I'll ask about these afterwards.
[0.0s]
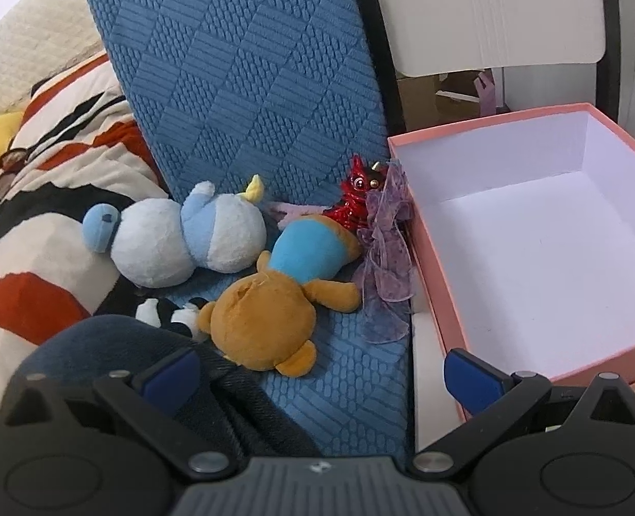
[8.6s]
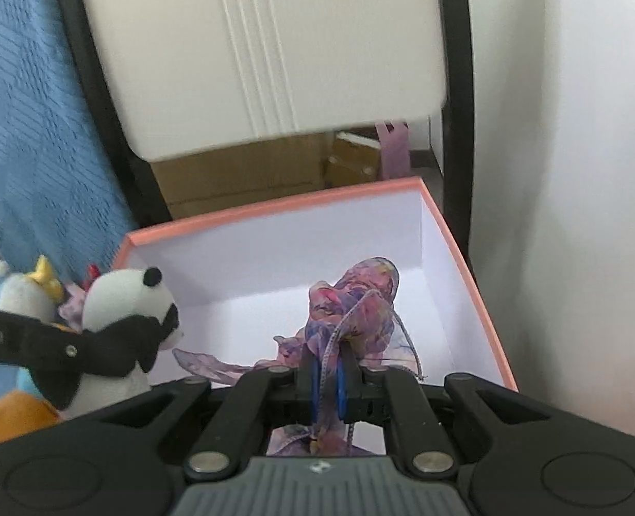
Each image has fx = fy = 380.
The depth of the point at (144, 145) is 32.0 centimeters.
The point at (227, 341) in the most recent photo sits 37.8 centimeters from the camera.
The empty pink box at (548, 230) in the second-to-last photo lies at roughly 41.1 centimeters from the camera.
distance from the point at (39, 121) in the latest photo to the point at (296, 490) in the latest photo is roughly 41.8 centimeters
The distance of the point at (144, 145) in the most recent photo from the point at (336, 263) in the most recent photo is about 22.4 centimeters.
